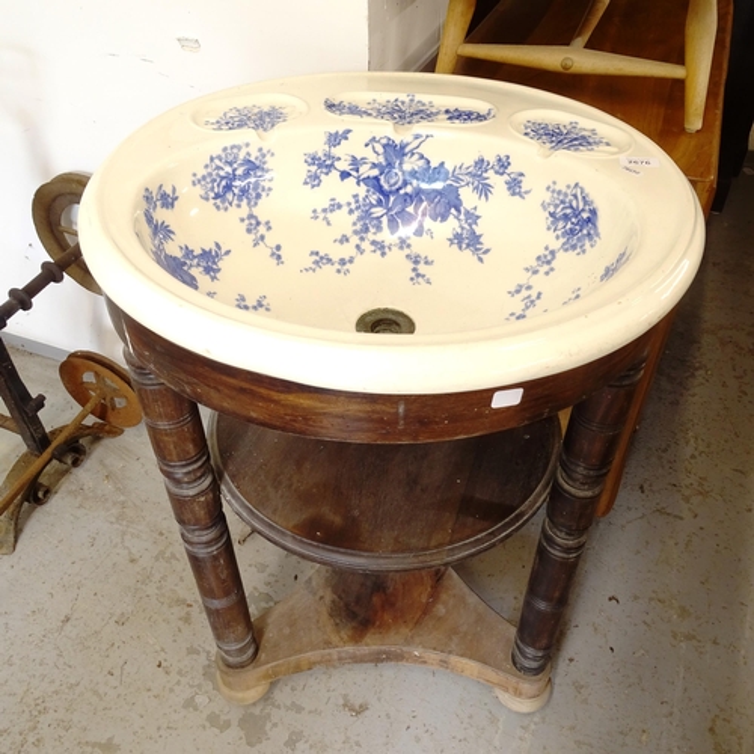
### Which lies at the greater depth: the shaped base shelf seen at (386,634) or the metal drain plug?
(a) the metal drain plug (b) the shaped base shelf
b

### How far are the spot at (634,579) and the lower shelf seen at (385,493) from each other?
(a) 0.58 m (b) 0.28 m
a

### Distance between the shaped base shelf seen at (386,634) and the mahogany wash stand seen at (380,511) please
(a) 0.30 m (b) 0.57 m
a

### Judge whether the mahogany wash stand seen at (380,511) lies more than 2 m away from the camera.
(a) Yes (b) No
b

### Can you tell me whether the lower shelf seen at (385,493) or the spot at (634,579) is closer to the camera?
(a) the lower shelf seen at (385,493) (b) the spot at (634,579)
a

